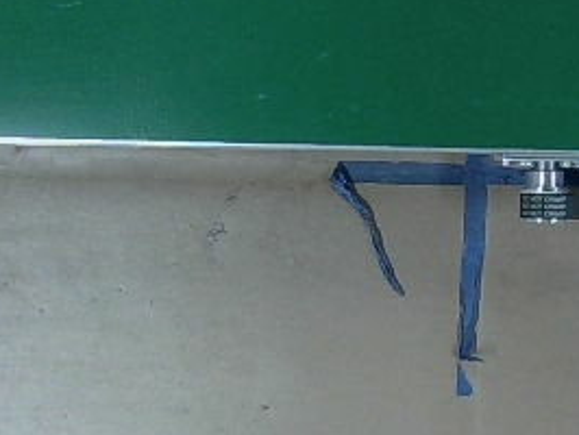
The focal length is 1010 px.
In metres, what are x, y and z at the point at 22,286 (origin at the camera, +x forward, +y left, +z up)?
(0.478, 0.123, -0.032)

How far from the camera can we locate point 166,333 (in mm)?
472

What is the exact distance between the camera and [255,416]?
1.538 ft

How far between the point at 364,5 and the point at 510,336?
0.166 metres

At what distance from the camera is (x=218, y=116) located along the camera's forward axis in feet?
1.298

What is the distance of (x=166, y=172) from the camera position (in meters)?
0.470

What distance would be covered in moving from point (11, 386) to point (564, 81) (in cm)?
28.5

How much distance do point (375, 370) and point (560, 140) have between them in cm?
14.3

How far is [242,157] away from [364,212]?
6.1 centimetres

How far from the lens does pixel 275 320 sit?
46.7 cm

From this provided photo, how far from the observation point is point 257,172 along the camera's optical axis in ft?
1.527

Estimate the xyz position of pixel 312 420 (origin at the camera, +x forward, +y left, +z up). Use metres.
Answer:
(0.466, -0.010, -0.095)

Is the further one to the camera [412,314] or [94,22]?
[412,314]

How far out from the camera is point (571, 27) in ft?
1.255

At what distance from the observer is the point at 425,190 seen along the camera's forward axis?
1.502ft

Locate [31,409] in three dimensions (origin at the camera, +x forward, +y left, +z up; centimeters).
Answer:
(47.9, 12.0, -9.0)

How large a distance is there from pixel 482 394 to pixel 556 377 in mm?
35

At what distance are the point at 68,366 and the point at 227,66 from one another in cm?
17.0

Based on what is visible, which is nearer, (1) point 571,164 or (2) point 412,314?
(1) point 571,164

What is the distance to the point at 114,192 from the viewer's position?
1.550 feet
